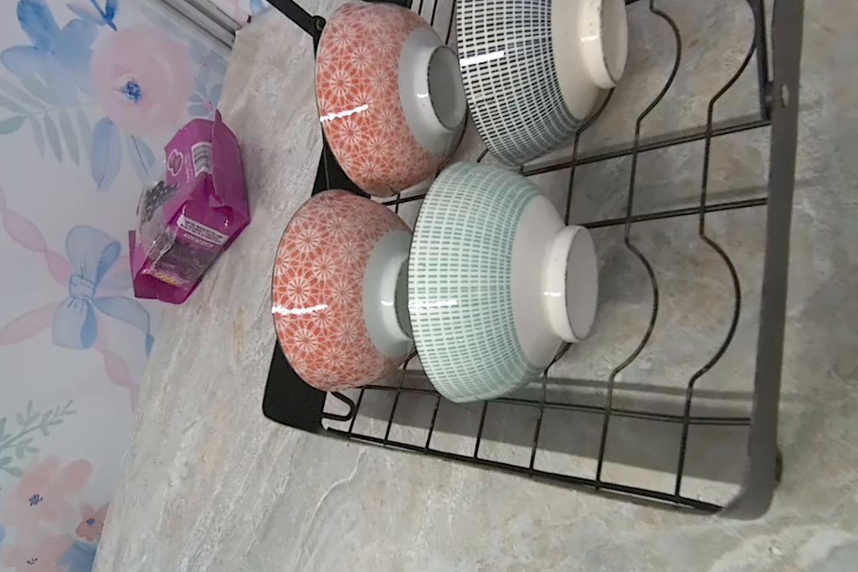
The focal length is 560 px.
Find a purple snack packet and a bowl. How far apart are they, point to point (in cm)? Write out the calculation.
Purple snack packet: at (195, 205), depth ≈ 57.6 cm
Bowl: at (502, 268), depth ≈ 24.2 cm
Gap in the image plane ≈ 29.0 cm
Depth gap = 57.6 - 24.2 = 33.4 cm
Total distance = √(gap in the image plane² + depth gap²) = √(29.0² + 33.4²) = 44.2 cm
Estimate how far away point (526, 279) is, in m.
0.245
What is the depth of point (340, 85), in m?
0.341
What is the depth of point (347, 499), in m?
0.403
